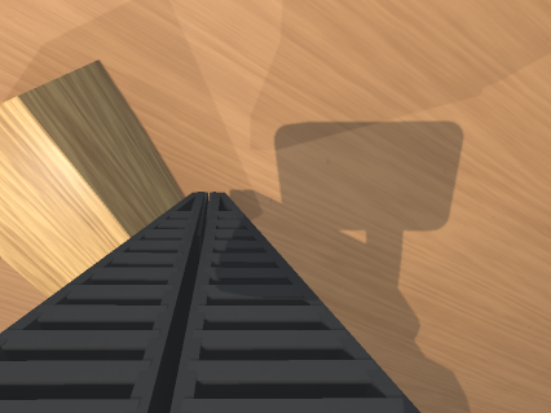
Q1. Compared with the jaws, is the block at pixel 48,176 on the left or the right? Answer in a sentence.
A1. With respect to the fingers, the block at pixel 48,176 is located on the left.

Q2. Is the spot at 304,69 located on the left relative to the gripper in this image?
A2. No.

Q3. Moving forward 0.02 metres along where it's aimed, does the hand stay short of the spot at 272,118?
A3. Yes.

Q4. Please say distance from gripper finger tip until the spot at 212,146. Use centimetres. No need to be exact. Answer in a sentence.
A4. Measured at the fingertips, my distance to the spot at 212,146 is 4 centimetres.

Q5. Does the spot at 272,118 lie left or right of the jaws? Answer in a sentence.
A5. The spot at 272,118 lies to the gripper's right.

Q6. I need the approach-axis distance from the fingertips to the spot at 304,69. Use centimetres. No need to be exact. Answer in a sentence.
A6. The approach depth from the fingertips to the spot at 304,69 is about 3 centimetres.

